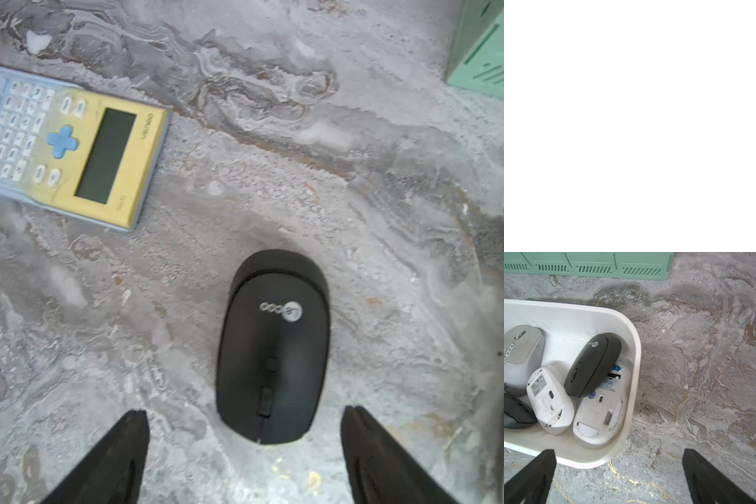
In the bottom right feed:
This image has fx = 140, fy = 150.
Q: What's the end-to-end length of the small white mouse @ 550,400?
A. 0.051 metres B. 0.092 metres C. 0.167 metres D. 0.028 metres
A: B
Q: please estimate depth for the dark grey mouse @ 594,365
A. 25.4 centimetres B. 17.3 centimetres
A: B
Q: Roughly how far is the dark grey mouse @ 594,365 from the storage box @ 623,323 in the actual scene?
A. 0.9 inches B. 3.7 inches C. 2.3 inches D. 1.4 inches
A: C
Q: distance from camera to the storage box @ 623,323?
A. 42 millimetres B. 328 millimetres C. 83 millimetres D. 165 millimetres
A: D
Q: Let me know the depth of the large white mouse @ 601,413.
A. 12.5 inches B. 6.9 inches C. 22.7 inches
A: B
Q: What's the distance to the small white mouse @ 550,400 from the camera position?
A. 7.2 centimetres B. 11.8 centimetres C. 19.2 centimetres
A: C
